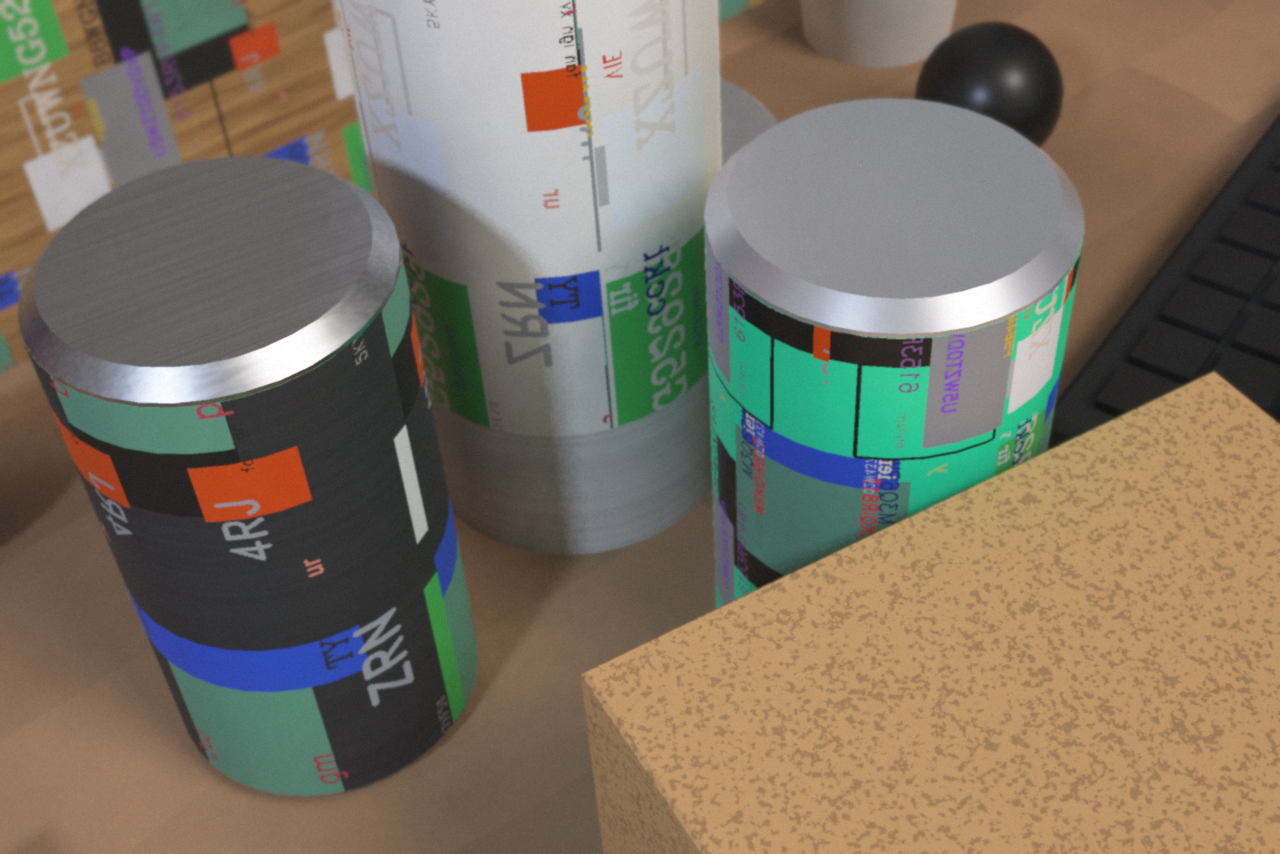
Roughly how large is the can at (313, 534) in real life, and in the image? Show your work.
Actual span ≈ 13.2 cm
Endpoints: (161, 170), (410, 764)
Span in the image = √((410 - 161)² + (764 - 170)²) = 644 px
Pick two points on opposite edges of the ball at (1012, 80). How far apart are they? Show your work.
Actual span ≈ 4.0 cm
Endpoints: (933, 49), (1062, 100)
Span in the image = √((1062 - 933)² + (100 - 49)²) = 139 px
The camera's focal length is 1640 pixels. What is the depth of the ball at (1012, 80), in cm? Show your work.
Depth = focal length × actual span / span in the image = 1640 × 4.0 / 139 = 47.2 cm
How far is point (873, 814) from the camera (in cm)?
23.7
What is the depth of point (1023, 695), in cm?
25.0
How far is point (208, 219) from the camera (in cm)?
29.0
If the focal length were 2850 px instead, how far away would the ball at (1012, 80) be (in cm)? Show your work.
Depth = focal length × actual span / span in the image = 2850 × 4.0 / 139 = 82.0 cm
